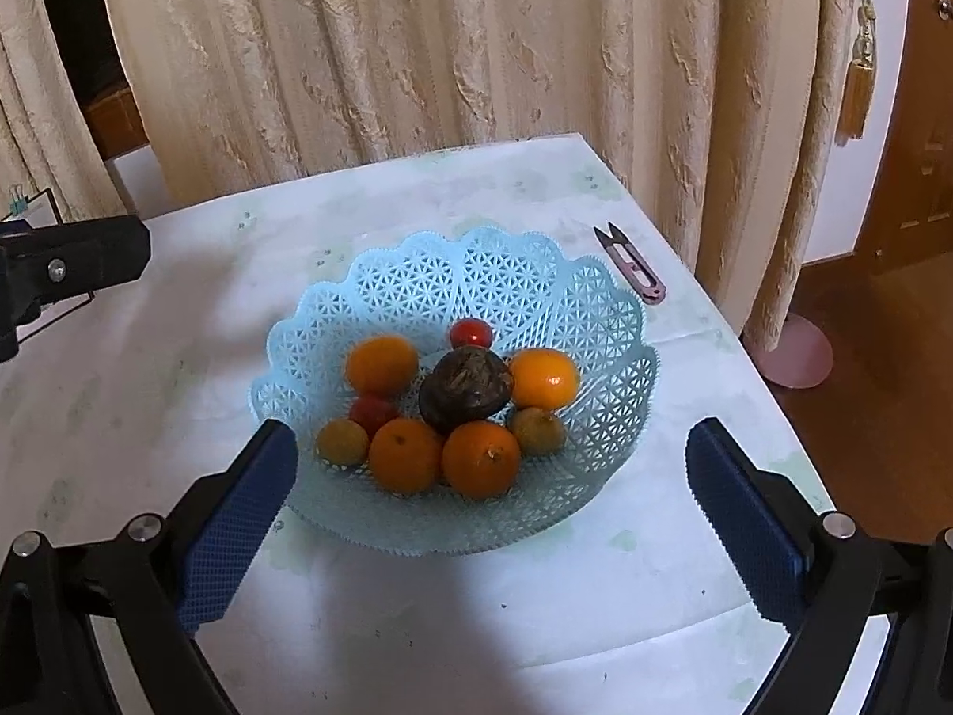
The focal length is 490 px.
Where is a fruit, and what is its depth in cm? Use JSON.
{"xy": [465, 392], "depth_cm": 23.5}
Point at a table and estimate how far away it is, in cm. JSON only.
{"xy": [413, 641], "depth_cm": 18.1}
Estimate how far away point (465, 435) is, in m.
0.23
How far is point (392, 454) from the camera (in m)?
0.23
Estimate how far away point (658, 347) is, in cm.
29.8
